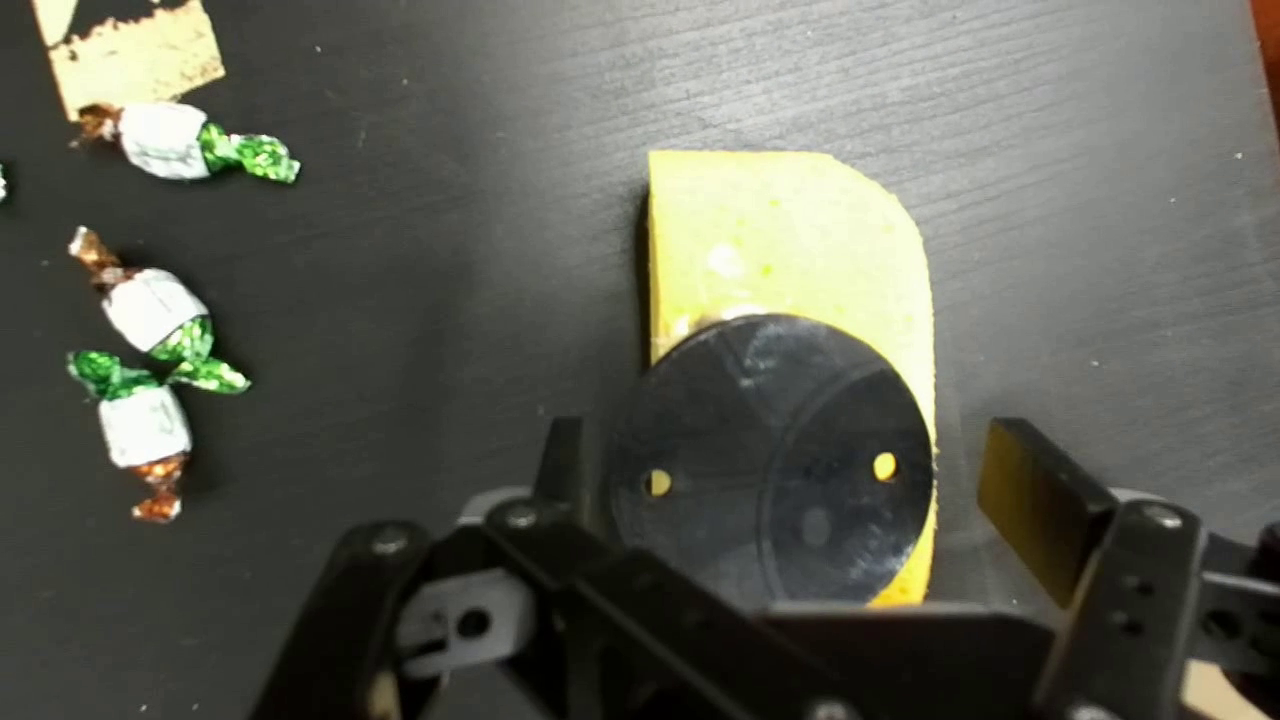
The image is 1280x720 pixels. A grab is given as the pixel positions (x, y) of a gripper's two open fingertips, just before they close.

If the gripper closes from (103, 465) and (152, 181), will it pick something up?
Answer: No

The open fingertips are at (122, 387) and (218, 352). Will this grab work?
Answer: No

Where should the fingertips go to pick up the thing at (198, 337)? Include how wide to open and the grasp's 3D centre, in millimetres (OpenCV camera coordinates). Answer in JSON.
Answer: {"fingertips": [[73, 400], [267, 338]], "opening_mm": 62, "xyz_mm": [-146, 2, 227]}

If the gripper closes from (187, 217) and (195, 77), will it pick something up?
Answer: Yes

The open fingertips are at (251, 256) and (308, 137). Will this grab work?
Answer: No

